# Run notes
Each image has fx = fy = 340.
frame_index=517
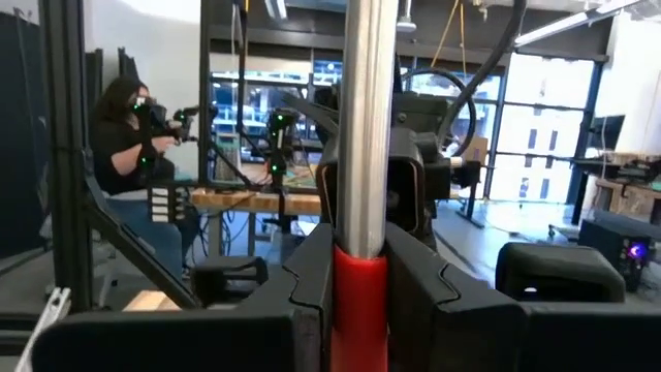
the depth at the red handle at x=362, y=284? about 0.08 m
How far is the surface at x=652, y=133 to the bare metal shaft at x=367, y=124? about 4.44 m
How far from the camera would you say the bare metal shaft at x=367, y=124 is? about 0.08 m
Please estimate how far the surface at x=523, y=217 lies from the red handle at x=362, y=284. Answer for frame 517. about 4.98 m
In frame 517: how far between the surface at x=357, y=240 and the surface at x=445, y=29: about 4.90 m
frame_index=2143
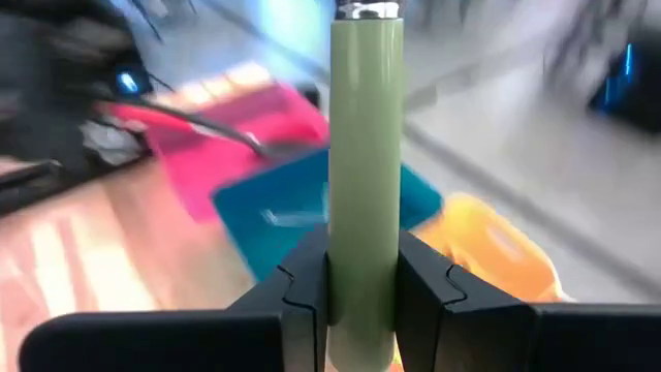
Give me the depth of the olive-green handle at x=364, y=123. about 0.07 m
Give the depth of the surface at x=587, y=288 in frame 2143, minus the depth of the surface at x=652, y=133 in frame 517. -1.86 m
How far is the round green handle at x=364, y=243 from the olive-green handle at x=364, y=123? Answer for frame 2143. about 0.03 m
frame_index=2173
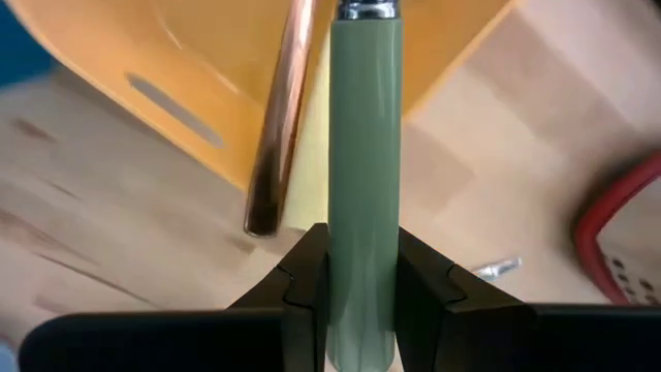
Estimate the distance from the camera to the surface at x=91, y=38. about 0.13 m
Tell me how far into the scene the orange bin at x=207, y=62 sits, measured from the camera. about 0.19 m
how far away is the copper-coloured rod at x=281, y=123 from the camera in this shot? about 0.13 m
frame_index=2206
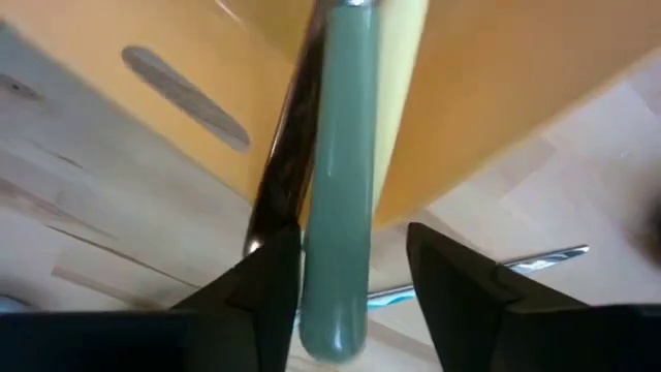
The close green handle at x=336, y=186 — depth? about 0.09 m
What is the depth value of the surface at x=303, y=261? about 0.10 m
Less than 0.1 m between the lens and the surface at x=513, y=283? yep
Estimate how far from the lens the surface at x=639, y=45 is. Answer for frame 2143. about 1.90 m
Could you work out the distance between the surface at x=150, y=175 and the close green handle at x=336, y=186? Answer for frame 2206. about 0.15 m
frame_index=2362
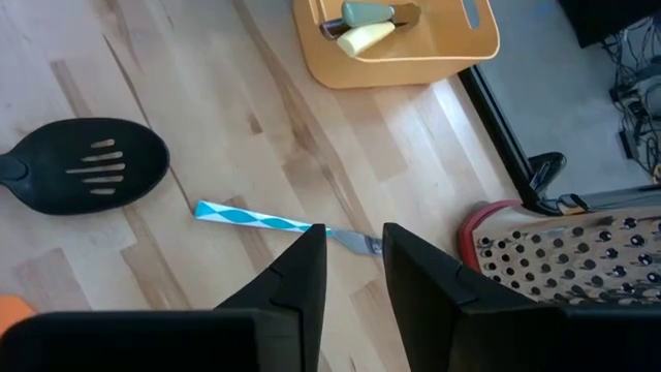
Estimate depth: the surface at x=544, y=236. about 0.28 m
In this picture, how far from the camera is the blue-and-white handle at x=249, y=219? about 0.28 m
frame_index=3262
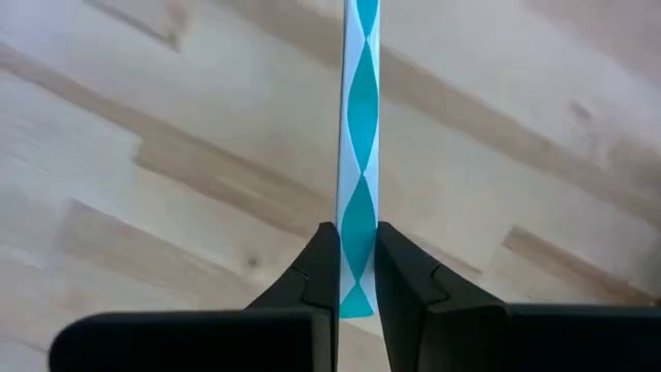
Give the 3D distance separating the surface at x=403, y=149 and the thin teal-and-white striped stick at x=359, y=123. about 0.07 m
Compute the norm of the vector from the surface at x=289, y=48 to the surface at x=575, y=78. about 0.13 m
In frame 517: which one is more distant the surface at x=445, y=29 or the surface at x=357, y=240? the surface at x=445, y=29
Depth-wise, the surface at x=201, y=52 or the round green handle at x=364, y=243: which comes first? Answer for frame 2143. the round green handle at x=364, y=243
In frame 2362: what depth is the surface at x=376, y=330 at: about 0.31 m
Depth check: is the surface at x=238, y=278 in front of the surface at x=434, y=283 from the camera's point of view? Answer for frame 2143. nope
